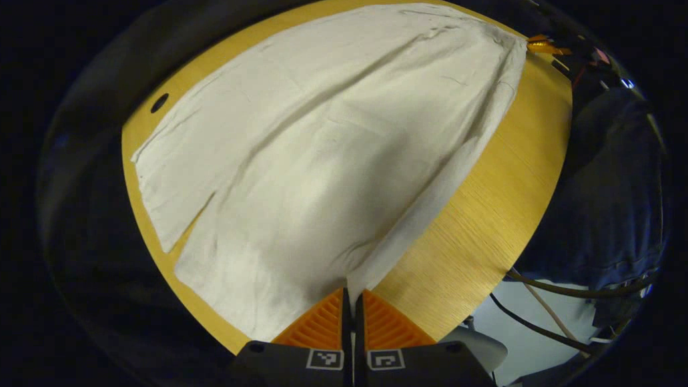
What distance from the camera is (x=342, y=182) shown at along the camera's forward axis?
0.610 feet

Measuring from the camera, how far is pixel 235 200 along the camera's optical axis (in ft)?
0.636

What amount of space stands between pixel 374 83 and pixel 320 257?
21.0cm

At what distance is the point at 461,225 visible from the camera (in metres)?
0.168

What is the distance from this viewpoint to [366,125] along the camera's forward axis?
0.644 ft

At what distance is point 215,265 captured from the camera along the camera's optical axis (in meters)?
0.189

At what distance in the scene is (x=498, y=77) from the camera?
0.196 metres

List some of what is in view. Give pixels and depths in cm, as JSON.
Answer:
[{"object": "tabletop", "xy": [494, 196], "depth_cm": 17.0}]

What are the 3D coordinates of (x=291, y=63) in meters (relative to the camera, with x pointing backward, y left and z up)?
(-0.234, 0.072, 0.201)

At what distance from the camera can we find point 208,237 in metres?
0.197

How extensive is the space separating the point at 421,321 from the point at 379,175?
0.527 feet

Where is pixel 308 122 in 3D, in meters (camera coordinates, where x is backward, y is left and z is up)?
(-0.203, 0.036, 0.082)

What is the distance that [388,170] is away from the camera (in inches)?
7.28

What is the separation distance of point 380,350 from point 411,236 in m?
0.116

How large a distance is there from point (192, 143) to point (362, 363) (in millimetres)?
307
